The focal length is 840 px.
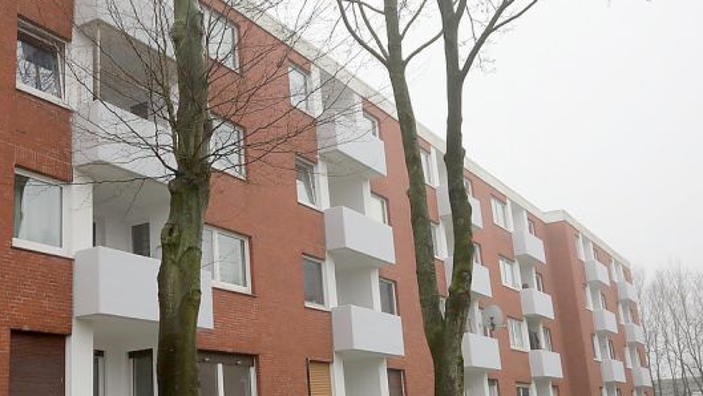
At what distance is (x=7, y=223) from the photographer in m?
12.7

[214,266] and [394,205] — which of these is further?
[394,205]

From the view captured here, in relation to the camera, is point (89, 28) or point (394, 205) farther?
point (394, 205)

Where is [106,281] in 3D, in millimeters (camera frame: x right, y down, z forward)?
(-4100, 1400, 13680)

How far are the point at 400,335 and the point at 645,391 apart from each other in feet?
140

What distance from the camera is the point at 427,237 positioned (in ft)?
46.7

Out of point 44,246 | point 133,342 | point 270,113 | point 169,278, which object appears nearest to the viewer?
point 169,278

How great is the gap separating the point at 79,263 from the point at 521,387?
26.9m

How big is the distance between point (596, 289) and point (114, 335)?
4074 centimetres

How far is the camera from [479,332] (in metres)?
33.3

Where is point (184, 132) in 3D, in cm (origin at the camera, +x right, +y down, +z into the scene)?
(-189, -74, 931)

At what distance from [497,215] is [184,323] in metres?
32.4

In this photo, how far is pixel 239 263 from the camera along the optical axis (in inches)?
750

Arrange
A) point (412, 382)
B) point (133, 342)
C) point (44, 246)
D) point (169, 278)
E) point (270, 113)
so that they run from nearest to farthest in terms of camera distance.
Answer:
point (169, 278)
point (44, 246)
point (133, 342)
point (270, 113)
point (412, 382)

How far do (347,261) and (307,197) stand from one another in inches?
94.5

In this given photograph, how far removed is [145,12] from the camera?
14.7m

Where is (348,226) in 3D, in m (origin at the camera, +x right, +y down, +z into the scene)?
(-0.10, 0.78, 22.88)

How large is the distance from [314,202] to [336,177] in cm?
225

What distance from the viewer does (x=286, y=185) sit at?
21380 millimetres

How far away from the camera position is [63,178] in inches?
556

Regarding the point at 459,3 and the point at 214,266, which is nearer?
the point at 459,3

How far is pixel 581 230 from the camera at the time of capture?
50312 millimetres

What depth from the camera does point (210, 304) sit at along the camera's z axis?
16.7 m
